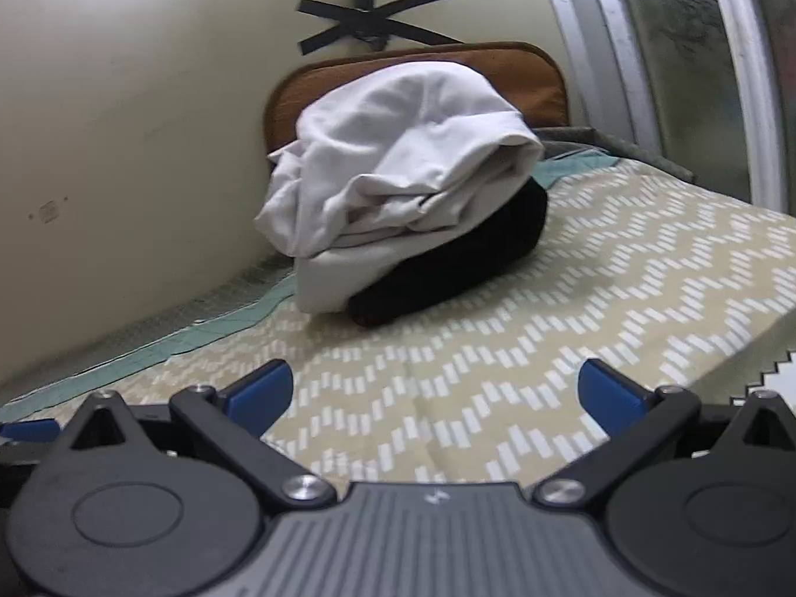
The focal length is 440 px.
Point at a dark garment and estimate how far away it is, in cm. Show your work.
Location: (428, 278)
Opposite edges: (442, 245), (470, 288)
Span in the image = √((470 - 442)² + (288 - 245)²) = 51 px
Actual span ≈ 3.2 cm
Depth = focal length × actual span / span in the image = 440 × 3.2 / 51 = 27.6 cm
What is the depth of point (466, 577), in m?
0.04
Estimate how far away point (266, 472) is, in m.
0.06
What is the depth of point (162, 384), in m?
0.29
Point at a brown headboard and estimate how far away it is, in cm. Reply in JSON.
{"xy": [522, 72], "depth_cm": 46.3}
